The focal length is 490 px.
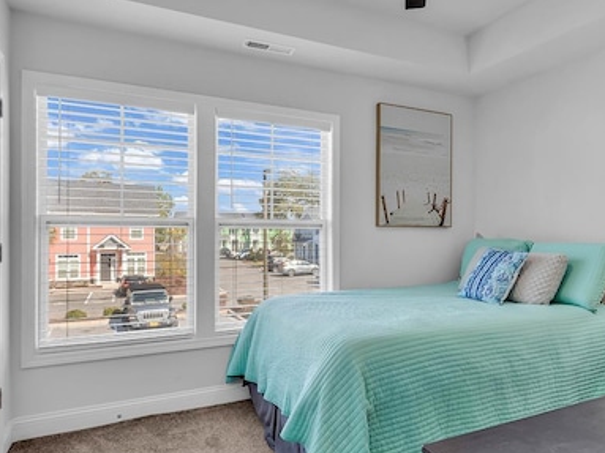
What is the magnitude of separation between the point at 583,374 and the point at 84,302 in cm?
296

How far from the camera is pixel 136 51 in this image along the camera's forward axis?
339 cm

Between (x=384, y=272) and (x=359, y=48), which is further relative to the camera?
(x=384, y=272)

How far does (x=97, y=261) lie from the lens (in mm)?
3323

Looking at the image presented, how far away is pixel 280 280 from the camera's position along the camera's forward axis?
3.77 m

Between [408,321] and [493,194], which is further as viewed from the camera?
[493,194]

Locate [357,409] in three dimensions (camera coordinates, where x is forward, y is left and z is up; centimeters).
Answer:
(189, -22, -72)

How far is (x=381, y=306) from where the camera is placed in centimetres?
284

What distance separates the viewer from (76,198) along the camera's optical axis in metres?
3.27

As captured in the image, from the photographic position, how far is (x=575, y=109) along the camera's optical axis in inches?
134

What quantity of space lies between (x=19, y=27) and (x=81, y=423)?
237 cm

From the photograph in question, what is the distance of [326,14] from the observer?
3325 mm

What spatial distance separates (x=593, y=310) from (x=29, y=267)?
10.9 ft

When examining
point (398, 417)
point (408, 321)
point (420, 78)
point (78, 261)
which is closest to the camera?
point (398, 417)

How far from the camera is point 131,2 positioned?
2.90m

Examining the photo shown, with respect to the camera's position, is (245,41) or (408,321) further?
(245,41)

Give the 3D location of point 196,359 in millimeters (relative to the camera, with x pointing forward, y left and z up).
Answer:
(3461, 700, -907)

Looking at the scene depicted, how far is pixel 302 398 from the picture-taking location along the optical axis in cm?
206

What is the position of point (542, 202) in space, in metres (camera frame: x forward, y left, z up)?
(3.68, -1.92, 0.19)

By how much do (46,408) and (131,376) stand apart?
1.54ft

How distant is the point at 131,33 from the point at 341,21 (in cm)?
138

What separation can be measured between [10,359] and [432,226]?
313cm

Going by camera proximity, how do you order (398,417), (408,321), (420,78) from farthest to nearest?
(420,78) → (408,321) → (398,417)
